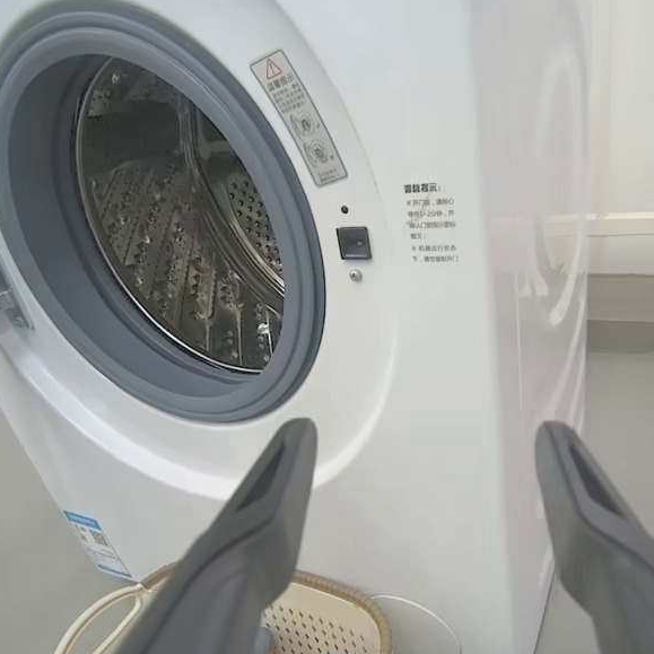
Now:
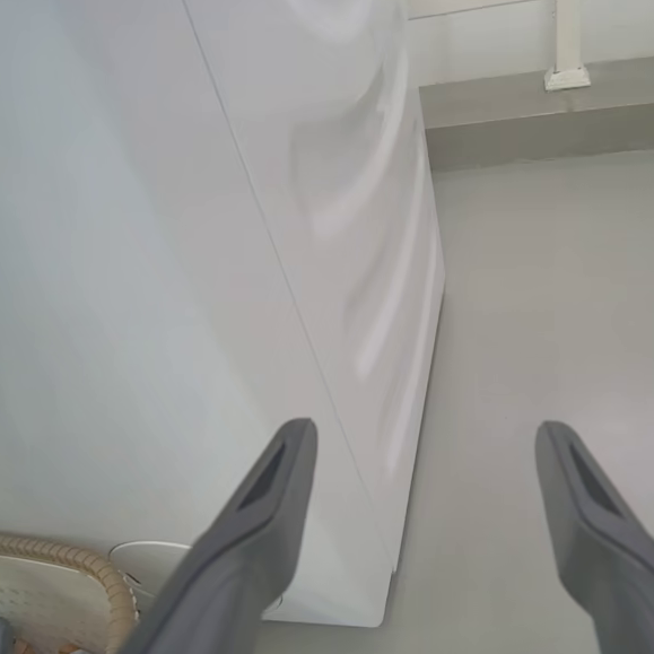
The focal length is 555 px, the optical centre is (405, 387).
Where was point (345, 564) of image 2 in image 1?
[514, 636]
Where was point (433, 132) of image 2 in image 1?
[590, 322]
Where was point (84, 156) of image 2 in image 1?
[476, 419]
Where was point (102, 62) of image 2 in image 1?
[498, 393]
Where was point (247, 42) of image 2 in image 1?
[532, 360]
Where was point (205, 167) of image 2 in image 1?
[513, 422]
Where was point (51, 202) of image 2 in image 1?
[452, 430]
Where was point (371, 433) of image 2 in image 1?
[537, 555]
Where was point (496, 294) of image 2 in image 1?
[626, 464]
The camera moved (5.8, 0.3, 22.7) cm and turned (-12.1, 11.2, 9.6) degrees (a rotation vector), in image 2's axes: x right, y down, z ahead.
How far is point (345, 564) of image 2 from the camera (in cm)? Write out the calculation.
Match in image 1: (514, 636)
Lens distortion: small
Without the rotation = (514, 636) rotated by (12.1, -11.2, -9.6) degrees = (428, 491)
Disparity in x = 428 − 345 = 83 px
Pixels from centre = 428 − 405 = 23 px
Depth = (focal length × move right − pixels from centre × move ahead) / disparity = (555 × 5.8 − 23 × 22.7) / 83 = (3219 − 522.1) / 83 = 2696.9 / 83 = 32.5 cm
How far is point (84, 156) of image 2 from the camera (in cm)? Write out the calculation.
Match in image 1: (476, 419)
Lens distortion: small
Without the rotation = (476, 419) rotated by (12.1, -11.2, -9.6) degrees = (362, 298)
Disparity in x = 362 − 84 = 278 px
Pixels from centre = 362 − 405 = -43 px
Depth = (focal length × move right − pixels from centre × move ahead) / disparity = (555 × 5.8 − (-43) × 22.7) / 278 = (3219 − (-976.1)) / 278 = 4195.1 / 278 = 15.1 cm
